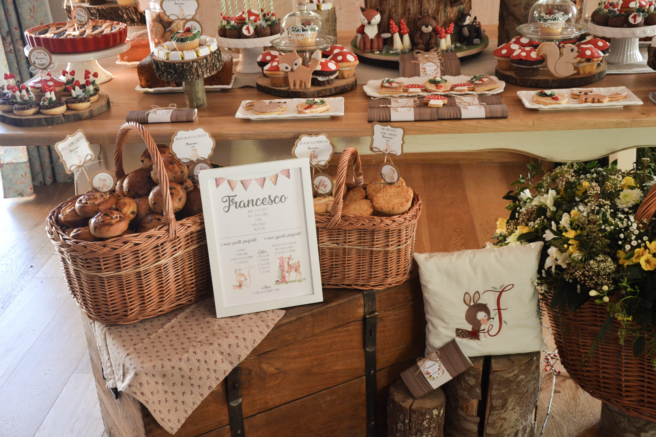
Which one is less deep in the scene, the small brown gift box seen at (435, 369) or the red tart pan?
Answer:
the small brown gift box
How long would the red tart pan be if I held it up to a ruler? Round it.
Answer:
0.3 m
Calculate the distance from the log slice stand seen at (189, 75) to the small brown gift box seen at (435, 369). Round it.
Answer:
0.9 m
If you stretched a string from the white plate seen at (421, 80) straight to the red tart pan seen at (75, 42), how long would it be? Round it.
Answer:
0.9 m
